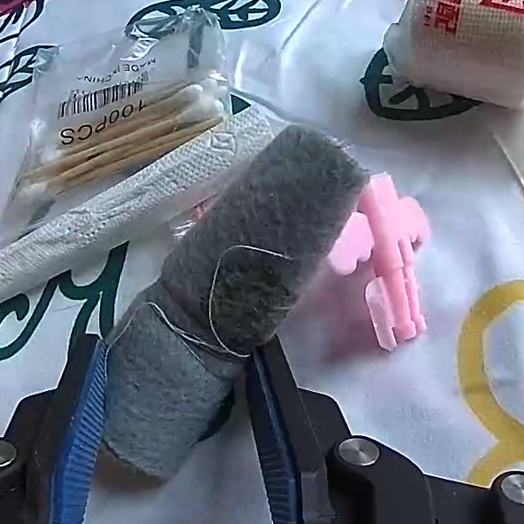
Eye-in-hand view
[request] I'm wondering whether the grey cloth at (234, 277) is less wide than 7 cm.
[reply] Yes.
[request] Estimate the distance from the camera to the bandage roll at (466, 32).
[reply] ~12.7 cm.
